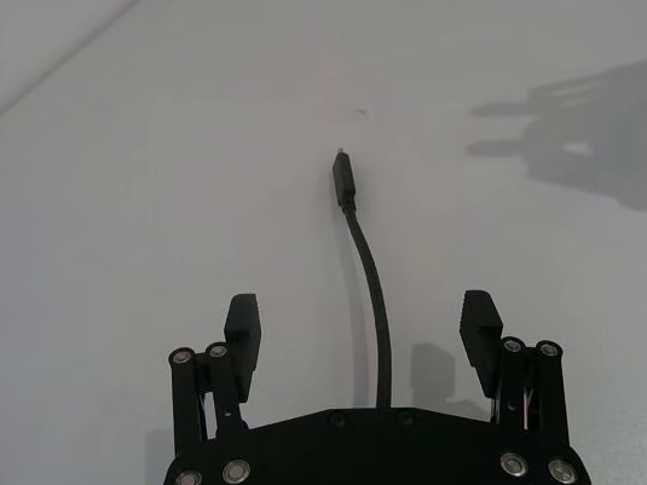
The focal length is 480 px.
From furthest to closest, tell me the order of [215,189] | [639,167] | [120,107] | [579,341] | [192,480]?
[120,107] > [215,189] > [639,167] > [579,341] > [192,480]

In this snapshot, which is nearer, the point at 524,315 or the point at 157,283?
the point at 524,315

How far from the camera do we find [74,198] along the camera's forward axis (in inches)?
12.16

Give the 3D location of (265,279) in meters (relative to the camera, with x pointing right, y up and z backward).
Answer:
(-0.030, -0.020, -0.249)

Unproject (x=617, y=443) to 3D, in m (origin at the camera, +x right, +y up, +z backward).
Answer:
(0.110, -0.075, -0.169)

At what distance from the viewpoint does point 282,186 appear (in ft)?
0.960

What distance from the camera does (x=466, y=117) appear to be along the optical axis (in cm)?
30.1

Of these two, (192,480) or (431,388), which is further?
(431,388)

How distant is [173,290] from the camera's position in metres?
0.251

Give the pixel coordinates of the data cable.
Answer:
(370, 272)

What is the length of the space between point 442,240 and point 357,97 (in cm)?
14.6

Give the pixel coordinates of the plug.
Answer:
[344,180]

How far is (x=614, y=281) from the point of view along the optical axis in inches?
8.26

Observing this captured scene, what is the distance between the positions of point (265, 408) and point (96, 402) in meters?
0.078

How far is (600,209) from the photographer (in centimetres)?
23.6

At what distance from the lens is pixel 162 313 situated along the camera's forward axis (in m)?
0.242

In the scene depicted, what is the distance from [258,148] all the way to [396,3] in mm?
202

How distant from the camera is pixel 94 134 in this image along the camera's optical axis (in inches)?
13.85

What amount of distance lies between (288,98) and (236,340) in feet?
0.800
